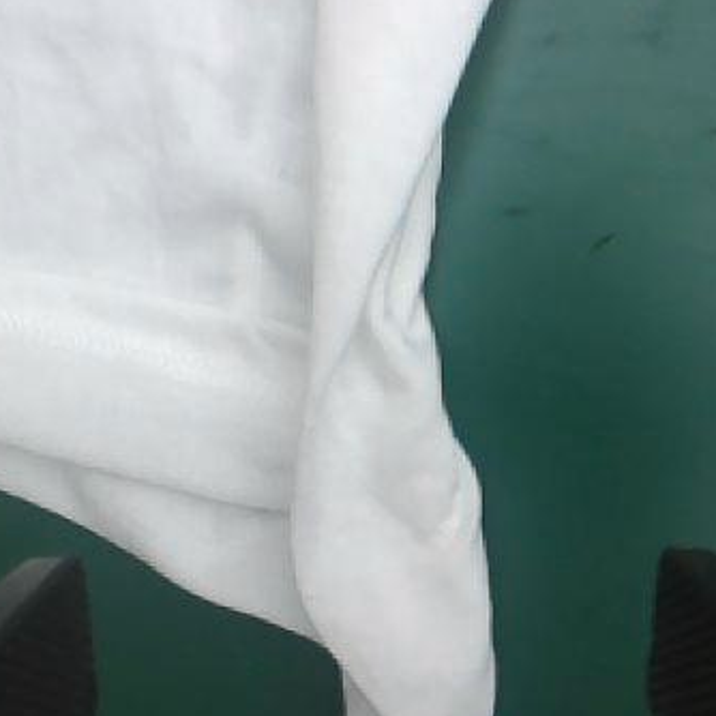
For this frame, decide whether the end effector is aligned with the white T-shirt located at [52, 176] to within 4.5 cm.
(a) No (b) Yes
(a) No
Looking down the gripper's axis, how far ahead of the tips is the white T-shirt located at [52, 176]?
(a) 9.2 cm (b) 6.4 cm (c) 18.6 cm (d) 13.0 cm
(d) 13.0 cm
